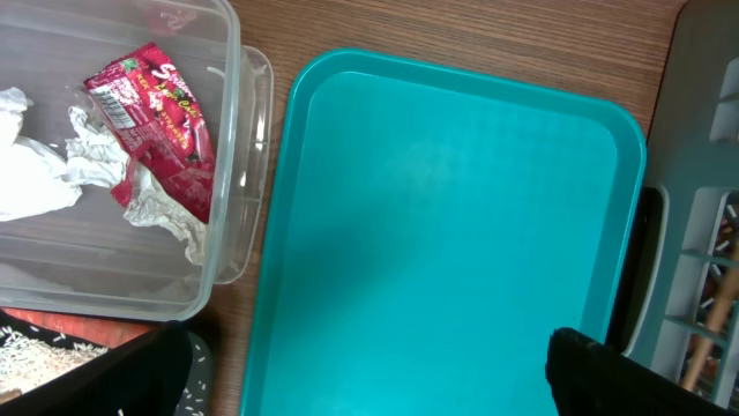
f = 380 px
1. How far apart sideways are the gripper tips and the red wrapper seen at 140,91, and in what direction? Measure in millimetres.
From here, 167 mm to the left.
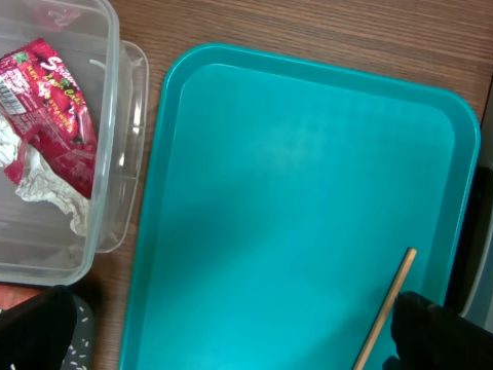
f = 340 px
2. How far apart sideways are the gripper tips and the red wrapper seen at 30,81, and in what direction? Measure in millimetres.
From here, 167 mm to the left.
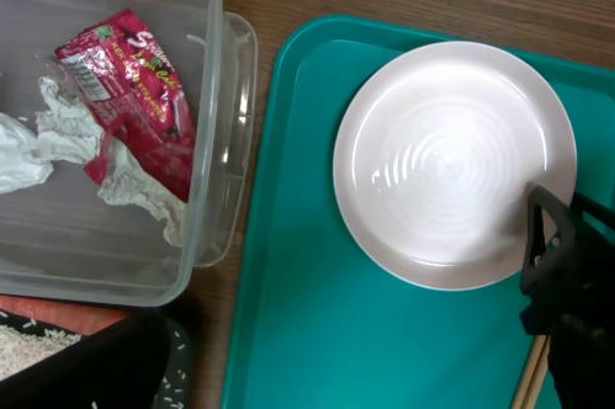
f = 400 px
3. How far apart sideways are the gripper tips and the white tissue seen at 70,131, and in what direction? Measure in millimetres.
From here, 194 mm to the left.
